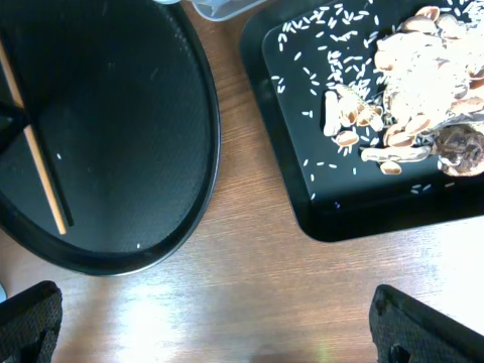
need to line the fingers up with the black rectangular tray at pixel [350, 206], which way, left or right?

right

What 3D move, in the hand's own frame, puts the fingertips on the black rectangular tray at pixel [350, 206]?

right: 0.120 m, then down: 0.070 m, then forward: 0.185 m

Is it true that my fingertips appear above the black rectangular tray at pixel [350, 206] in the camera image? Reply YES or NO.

NO

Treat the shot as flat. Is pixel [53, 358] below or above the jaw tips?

below

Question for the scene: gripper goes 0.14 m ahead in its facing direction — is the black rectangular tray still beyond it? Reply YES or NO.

YES

